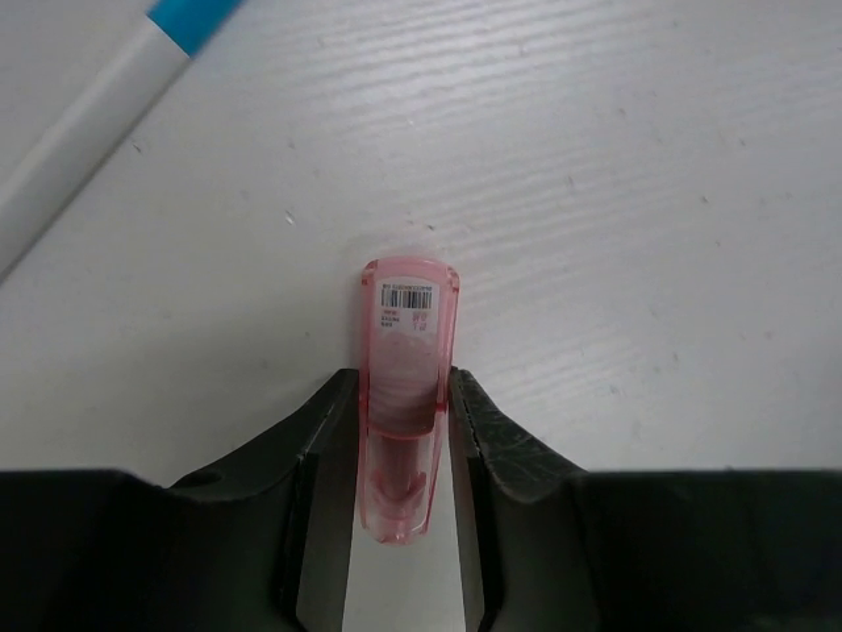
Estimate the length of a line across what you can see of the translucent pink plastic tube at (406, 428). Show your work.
True size ~ 8.3 cm
Edges: (404, 543), (411, 259)
Size in pixels = sqrt((411 - 404)**2 + (543 - 259)**2) = 284 px
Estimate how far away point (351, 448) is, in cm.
11.8
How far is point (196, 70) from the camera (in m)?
0.131
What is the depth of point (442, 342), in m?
0.141
